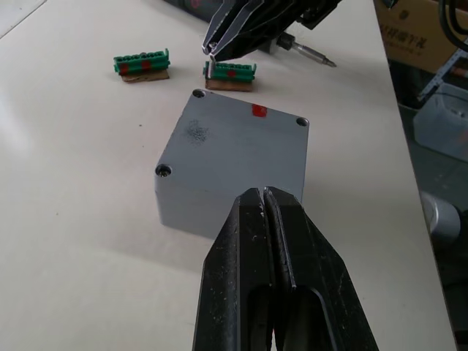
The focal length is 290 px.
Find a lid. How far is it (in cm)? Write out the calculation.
Location: (237, 142)
Edge pixels: (172, 133), (304, 168)
Size in pixels = sqrt((304 - 172)^2 + (168 - 133)^2) = 137 px
Real size: about 7.8 cm
Depth = focal length * real size / size in pixels = 290 * 7.8 / 137 = 16.5 cm
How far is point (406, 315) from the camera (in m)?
0.185
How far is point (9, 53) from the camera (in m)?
0.258
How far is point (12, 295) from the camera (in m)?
0.154
